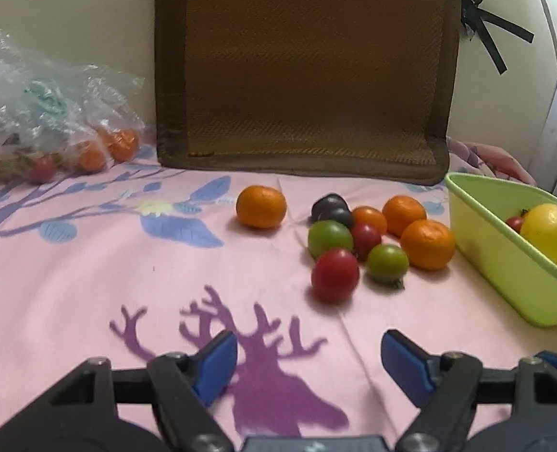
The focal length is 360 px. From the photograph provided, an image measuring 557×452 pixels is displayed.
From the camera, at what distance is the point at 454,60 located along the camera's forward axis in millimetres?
398

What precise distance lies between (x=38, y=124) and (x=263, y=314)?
0.936 ft

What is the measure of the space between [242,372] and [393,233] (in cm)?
17.3

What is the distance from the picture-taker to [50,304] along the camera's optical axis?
0.536ft

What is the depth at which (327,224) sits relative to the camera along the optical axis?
0.224m

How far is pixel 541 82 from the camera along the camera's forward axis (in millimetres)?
456

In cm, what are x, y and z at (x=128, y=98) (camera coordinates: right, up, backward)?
(-17.3, 14.7, -36.5)

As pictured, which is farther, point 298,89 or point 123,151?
point 298,89

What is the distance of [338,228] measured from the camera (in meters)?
0.221

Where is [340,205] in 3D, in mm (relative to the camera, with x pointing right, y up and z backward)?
(45, 16, -260)

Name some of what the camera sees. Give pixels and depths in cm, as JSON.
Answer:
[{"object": "bedsheet", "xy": [66, 279], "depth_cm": 18.1}, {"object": "brown mat", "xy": [306, 44], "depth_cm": 36.5}]

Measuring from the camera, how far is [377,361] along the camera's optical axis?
0.161 metres

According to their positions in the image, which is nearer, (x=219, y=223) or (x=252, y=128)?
(x=219, y=223)

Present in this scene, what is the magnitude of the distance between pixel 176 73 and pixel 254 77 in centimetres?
8.9

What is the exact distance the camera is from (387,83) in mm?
401

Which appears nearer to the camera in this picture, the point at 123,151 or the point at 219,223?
the point at 219,223

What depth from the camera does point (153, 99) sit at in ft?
1.246

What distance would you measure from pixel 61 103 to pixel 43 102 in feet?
0.066
